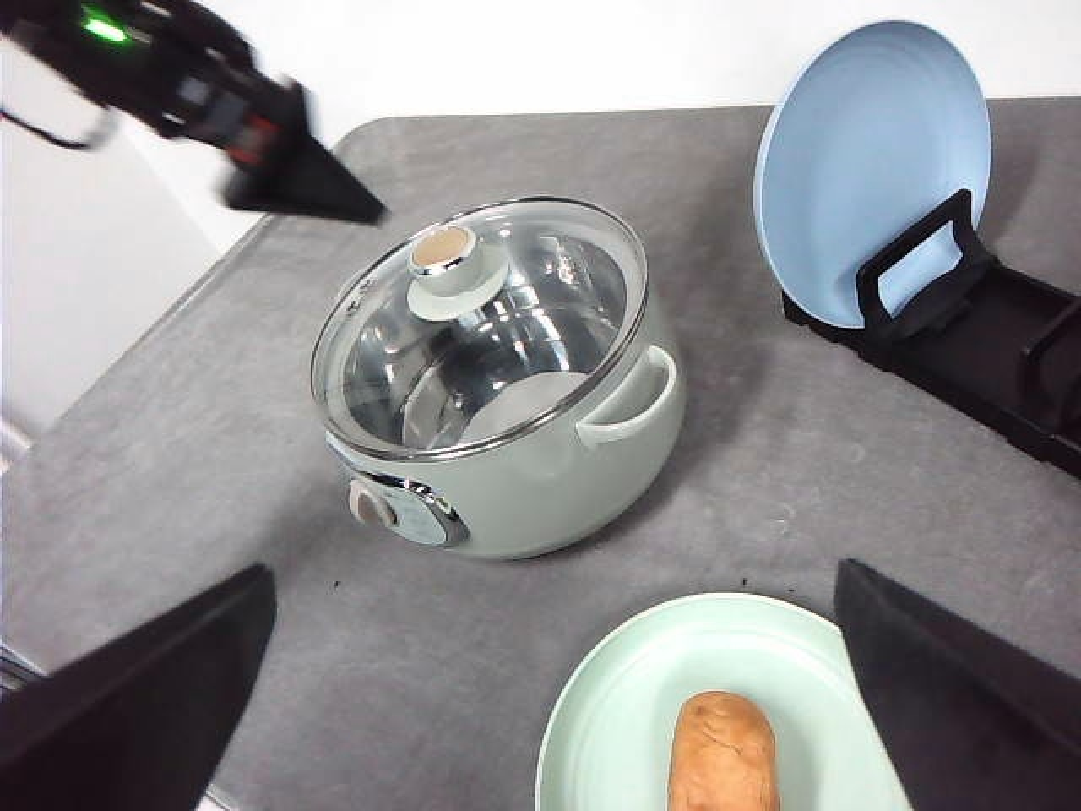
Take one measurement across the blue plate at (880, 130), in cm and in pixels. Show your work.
True size ≈ 19.0 cm
Opposite edges: (767, 257), (970, 71)
Size in pixels = √((970 − 767)² + (257 − 71)²) = 275 px
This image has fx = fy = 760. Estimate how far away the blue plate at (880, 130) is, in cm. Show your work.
Distance = focal length × true size / size in pixels = 760 × 19.0 / 275 = 52.5 cm
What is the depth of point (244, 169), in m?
0.413
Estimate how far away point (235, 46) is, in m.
0.397
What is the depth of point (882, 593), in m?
0.110
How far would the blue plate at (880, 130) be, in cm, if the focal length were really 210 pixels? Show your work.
Distance = focal length × true size / size in pixels = 210 × 19.0 / 275 = 14.5 cm
